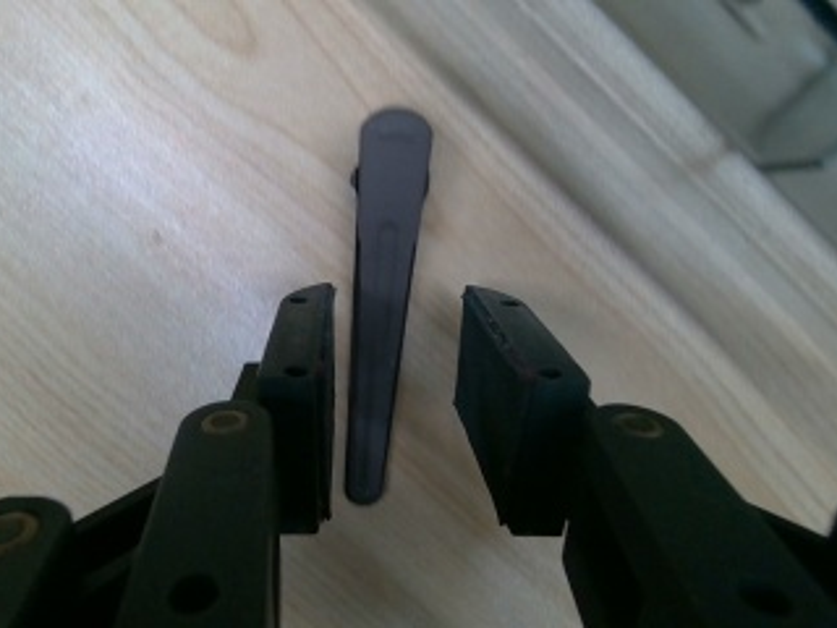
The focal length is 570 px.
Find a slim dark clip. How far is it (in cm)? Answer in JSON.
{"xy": [393, 168], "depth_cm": 10.0}
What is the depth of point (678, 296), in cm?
10.9
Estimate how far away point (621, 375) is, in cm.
11.3
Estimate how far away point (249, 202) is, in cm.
11.1
